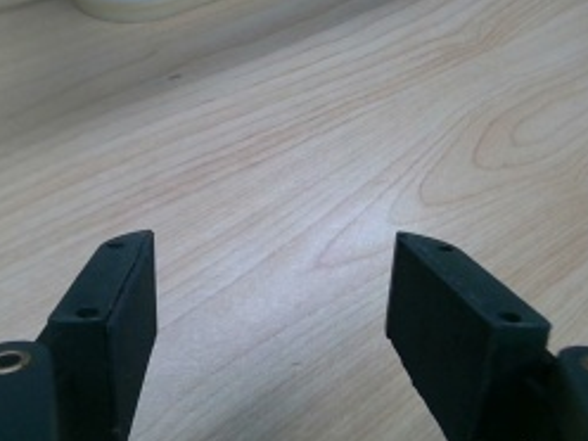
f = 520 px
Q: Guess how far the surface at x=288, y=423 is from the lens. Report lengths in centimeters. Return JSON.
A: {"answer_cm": 12.8}
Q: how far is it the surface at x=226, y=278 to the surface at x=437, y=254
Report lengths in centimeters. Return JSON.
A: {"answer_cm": 7.6}
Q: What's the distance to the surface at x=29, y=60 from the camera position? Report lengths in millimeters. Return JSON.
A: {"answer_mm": 213}
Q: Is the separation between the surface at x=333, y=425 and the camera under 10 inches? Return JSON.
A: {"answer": true}
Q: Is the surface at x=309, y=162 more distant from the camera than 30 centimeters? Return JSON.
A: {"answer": false}
